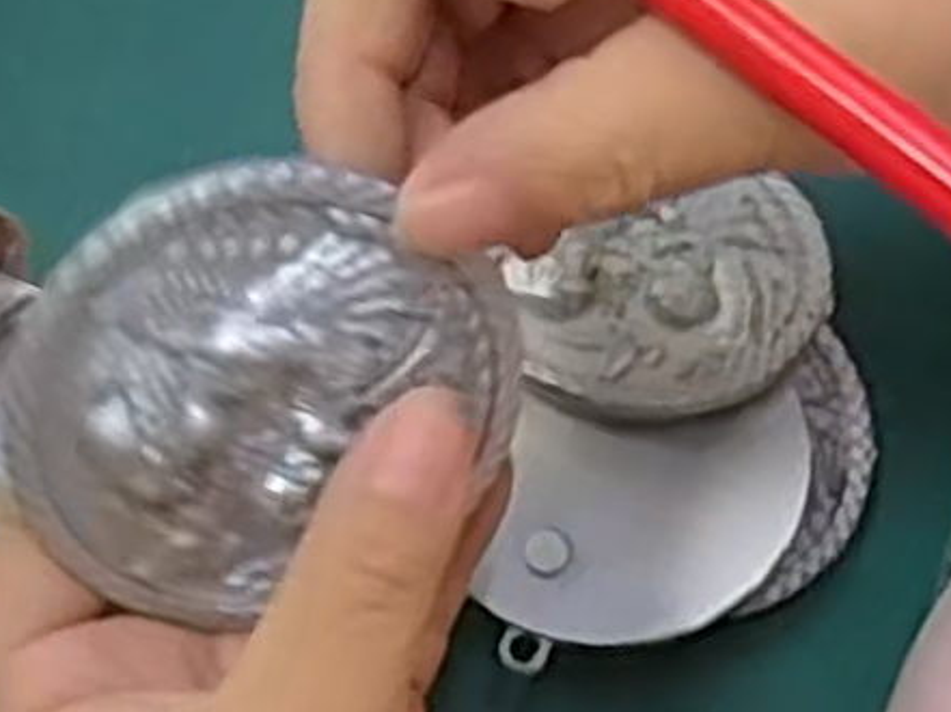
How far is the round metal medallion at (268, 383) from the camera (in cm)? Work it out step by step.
Edges: (3, 392), (519, 392)
Physical size ≈ 7.2 cm
Size in the image = 519 − 3 = 516 px
Focal length ≈ 1600 px
Distance = focal length × physical size / size in the image = 1600 × 7.2 / 516 = 22.3 cm
